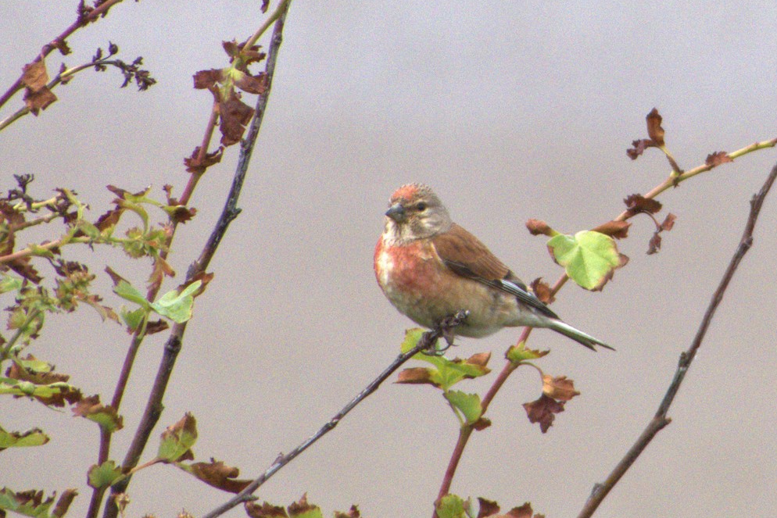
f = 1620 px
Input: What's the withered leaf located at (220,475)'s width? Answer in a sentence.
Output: The true width of the withered leaf located at (220,475) is 1.3 centimetres.
